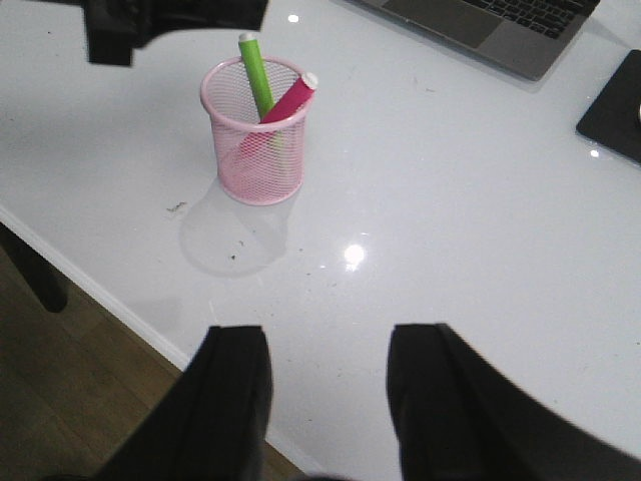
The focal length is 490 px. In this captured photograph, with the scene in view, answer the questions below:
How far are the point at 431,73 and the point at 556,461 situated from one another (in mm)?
563

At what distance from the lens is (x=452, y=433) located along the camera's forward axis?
8.1cm

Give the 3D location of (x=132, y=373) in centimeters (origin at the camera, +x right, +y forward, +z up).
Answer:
(-42.0, 113.0, -32.8)

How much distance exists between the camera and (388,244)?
43.5cm

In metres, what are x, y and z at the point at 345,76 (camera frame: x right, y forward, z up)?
(0.032, 0.568, 0.175)

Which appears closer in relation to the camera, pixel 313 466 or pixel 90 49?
pixel 90 49

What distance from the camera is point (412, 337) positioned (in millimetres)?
107

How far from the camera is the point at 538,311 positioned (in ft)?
1.329

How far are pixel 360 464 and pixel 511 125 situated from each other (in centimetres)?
38.3

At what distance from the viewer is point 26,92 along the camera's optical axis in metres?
0.519

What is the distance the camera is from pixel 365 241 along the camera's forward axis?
0.436 m

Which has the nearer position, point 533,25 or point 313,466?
point 313,466

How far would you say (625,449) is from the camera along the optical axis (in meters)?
0.346

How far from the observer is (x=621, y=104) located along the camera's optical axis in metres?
0.564

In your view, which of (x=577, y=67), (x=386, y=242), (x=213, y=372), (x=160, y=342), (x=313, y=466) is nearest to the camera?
(x=213, y=372)

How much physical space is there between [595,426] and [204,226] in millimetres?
339

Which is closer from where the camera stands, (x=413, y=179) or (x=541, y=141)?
(x=413, y=179)

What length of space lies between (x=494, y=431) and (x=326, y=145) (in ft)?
1.446

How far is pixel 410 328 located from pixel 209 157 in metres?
0.402

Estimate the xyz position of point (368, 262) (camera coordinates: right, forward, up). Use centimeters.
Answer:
(4.4, 42.3, -2.9)

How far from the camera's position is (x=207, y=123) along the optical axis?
50.9 centimetres

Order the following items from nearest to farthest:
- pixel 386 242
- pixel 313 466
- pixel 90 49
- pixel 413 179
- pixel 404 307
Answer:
pixel 90 49, pixel 313 466, pixel 404 307, pixel 386 242, pixel 413 179

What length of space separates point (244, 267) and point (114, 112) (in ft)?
0.763
